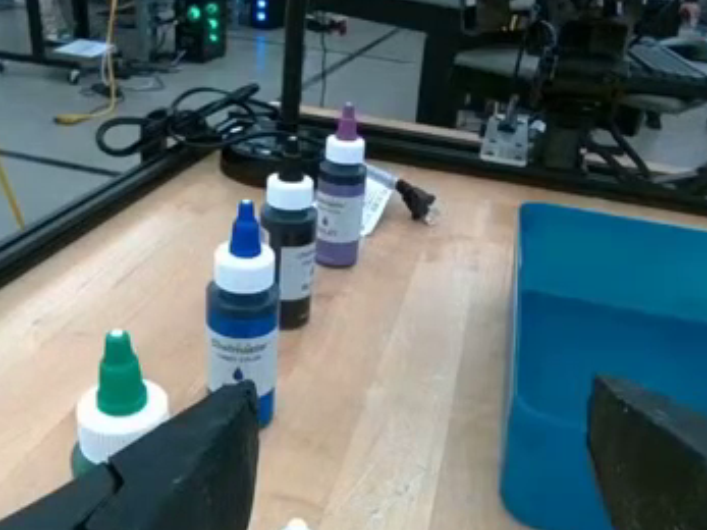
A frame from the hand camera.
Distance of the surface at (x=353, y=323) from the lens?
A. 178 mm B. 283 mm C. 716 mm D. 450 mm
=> D. 450 mm
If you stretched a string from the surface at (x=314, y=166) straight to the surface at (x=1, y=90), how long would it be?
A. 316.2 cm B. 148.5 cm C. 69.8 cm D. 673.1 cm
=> A. 316.2 cm
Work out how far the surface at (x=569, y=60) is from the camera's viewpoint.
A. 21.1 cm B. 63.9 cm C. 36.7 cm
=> B. 63.9 cm
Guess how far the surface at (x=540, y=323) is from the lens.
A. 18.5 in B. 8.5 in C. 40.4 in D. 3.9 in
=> A. 18.5 in
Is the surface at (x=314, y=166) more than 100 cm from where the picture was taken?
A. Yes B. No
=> B. No
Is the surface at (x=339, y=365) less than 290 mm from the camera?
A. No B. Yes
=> A. No
